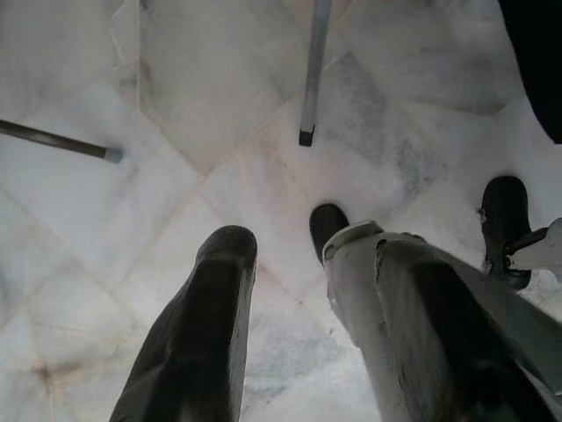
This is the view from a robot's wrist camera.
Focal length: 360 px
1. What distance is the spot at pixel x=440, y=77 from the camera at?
about 24.0 in
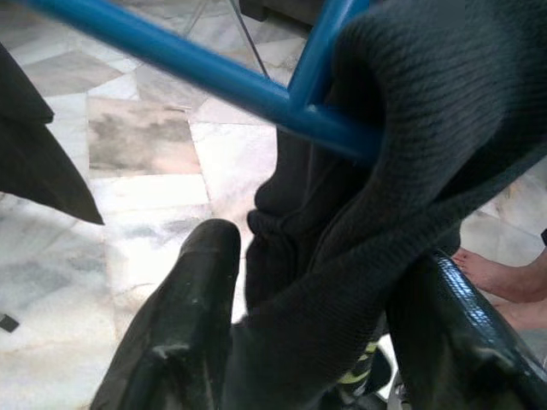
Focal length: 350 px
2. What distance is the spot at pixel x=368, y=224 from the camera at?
about 2.6 in
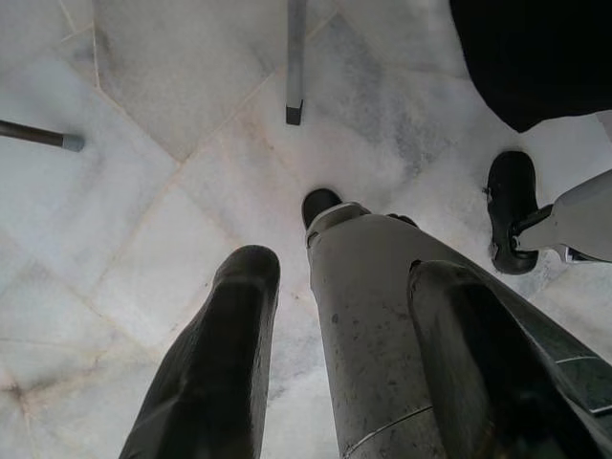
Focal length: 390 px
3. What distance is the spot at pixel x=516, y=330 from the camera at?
about 2.6 in
